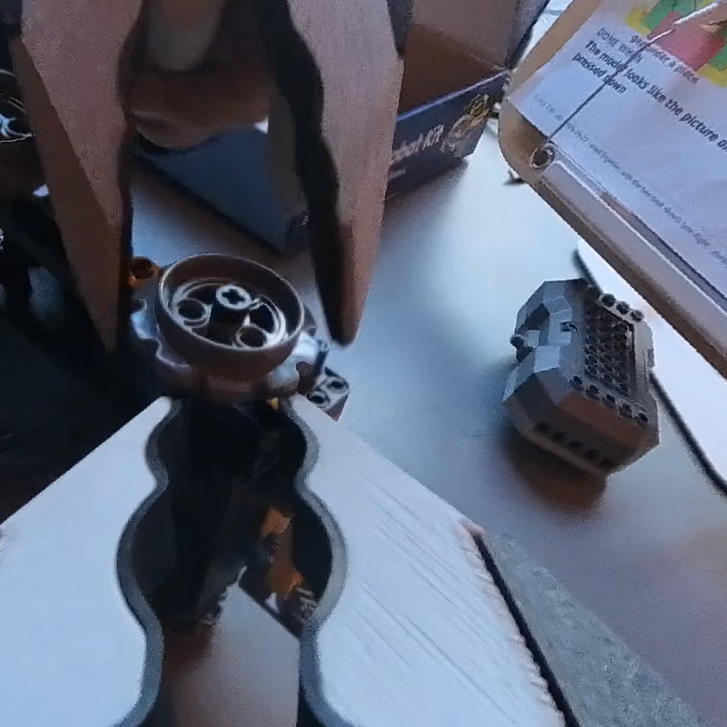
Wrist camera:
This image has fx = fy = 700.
> Find the depth of the surface at (81,607).
a) 154 mm b) 76 mm c) 313 mm
b
> How far from the surface at (81,607) is the wheel @ (223,333)?
a) 151 mm b) 314 mm c) 72 mm d) 654 mm
c
> What's the z-distance of the wheel @ (223,333) from the camera?
a) 65 mm b) 139 mm c) 30 mm
b
